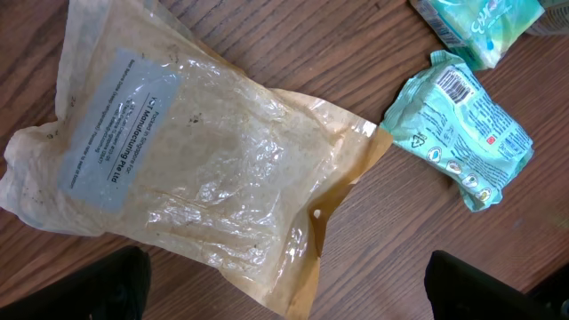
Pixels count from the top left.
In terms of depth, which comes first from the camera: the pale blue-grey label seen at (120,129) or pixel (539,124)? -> the pale blue-grey label seen at (120,129)
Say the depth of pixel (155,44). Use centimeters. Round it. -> 14 centimetres
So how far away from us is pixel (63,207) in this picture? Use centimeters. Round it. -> 15 centimetres
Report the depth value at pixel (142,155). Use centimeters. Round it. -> 15 centimetres
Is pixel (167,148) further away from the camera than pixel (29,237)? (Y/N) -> N
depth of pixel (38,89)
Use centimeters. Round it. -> 16 centimetres
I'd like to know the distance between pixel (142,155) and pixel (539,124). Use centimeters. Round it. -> 33 centimetres
